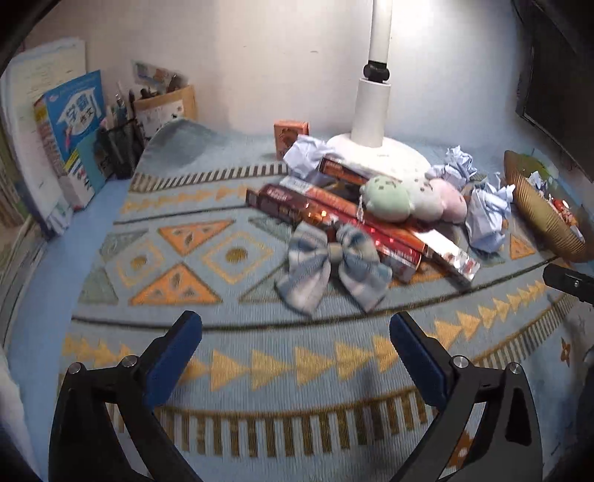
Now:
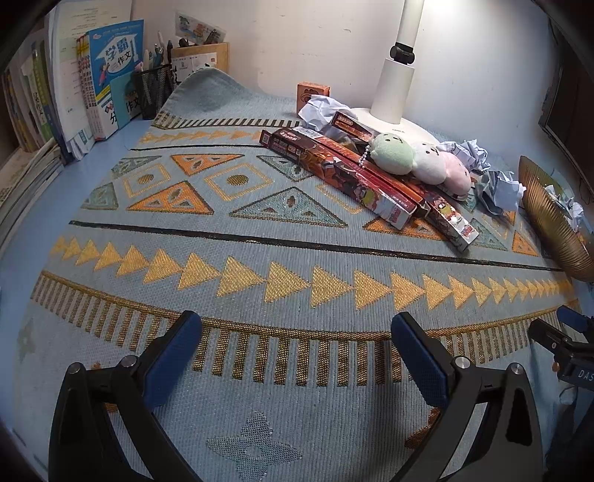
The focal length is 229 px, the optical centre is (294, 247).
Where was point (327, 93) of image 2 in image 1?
[307, 131]
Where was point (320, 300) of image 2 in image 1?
[347, 374]
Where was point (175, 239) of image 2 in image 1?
hidden
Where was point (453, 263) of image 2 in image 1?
[459, 297]
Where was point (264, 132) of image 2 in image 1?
[249, 191]
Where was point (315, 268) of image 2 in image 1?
[336, 344]
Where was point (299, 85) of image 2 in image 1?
[275, 126]
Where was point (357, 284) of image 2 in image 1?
[377, 349]
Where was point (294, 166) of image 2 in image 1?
[290, 228]
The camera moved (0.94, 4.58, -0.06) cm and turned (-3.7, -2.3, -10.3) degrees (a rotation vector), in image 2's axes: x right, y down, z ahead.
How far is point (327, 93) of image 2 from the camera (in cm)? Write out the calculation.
Match in image 1: (307, 131)
Lens distortion: too large to triangulate
Depth by eye ≈ 25.1 cm
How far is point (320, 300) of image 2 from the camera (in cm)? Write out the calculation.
Match in image 1: (347, 374)
Lens distortion: too large to triangulate
Depth by eye ≈ 12.9 cm
